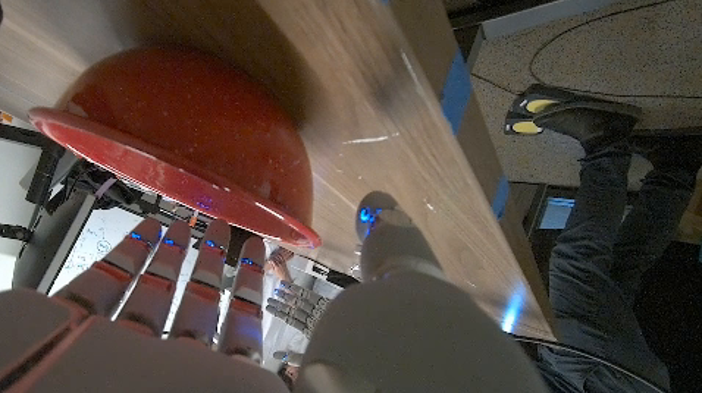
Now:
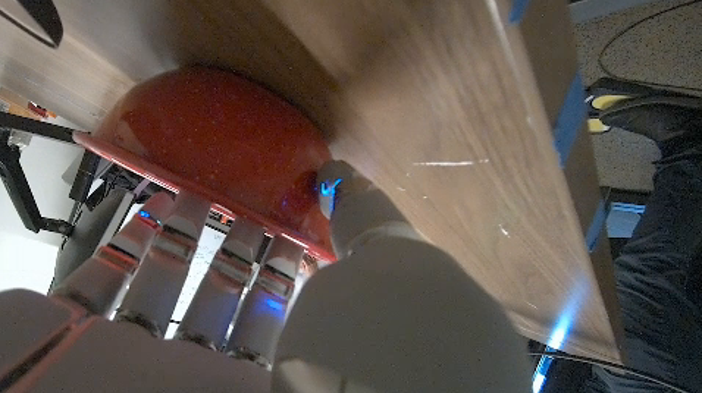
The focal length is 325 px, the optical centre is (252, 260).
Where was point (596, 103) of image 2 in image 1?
[530, 107]
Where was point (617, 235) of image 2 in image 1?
[553, 227]
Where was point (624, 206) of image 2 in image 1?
[558, 200]
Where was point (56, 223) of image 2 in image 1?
[13, 229]
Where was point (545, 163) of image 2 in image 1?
[440, 132]
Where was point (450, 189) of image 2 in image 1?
[378, 167]
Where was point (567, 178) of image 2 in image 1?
[461, 146]
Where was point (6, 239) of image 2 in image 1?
out of view
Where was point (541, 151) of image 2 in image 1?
[434, 121]
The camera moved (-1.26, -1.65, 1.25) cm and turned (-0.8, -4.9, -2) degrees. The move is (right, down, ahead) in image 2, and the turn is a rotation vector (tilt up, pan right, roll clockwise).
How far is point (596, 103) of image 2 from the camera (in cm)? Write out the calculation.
Match in image 1: (530, 107)
Lens distortion: small, but non-square pixels can throw off triangulation
Depth: about 117.9 cm
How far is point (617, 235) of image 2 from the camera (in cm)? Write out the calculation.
Match in image 1: (553, 227)
Lens distortion: small
Without the rotation = (553, 227) rotated by (0.8, 4.9, 2) degrees = (611, 231)
Disparity in x = 611 - 617 = -6 px, too small to triangulate
Depth: about 162.4 cm
